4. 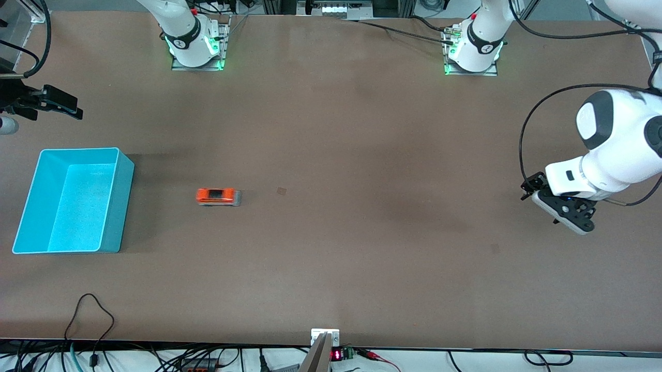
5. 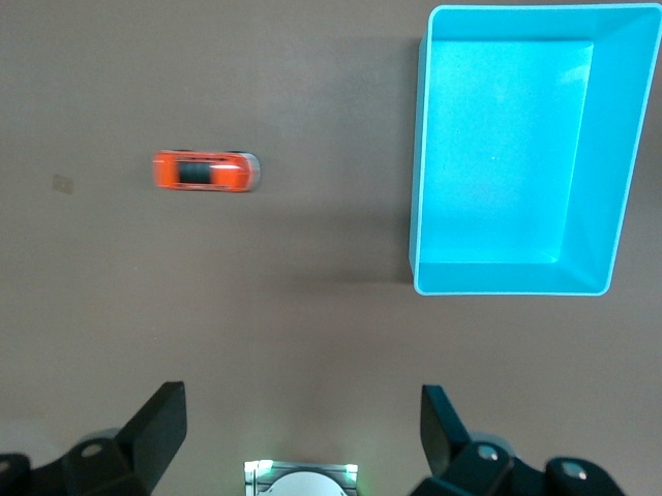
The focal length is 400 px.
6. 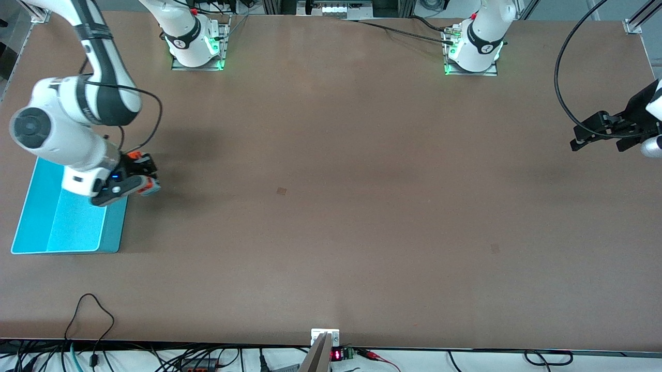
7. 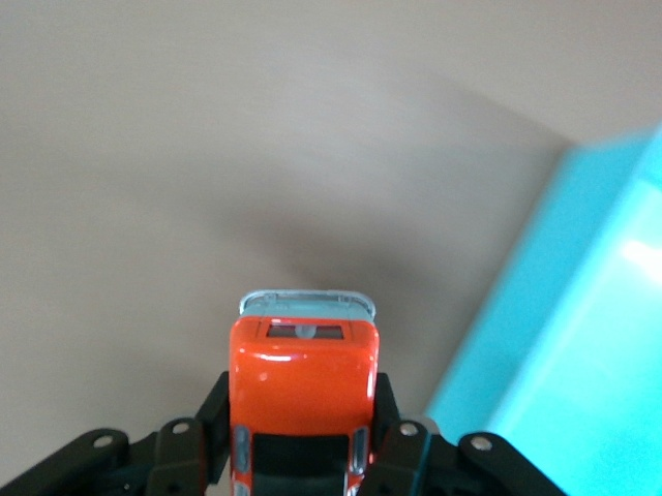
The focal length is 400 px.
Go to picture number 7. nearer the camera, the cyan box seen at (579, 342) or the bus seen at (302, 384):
The bus
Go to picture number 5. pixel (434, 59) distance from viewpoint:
511 mm
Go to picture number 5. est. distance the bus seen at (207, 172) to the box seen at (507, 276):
406 mm
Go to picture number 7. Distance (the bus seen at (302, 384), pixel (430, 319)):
213 mm
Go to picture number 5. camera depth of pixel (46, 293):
607 mm
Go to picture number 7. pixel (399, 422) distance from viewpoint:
118 mm
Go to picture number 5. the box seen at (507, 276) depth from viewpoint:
524 mm
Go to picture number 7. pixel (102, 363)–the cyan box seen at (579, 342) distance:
391 mm
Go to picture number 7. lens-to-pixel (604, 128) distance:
288 mm
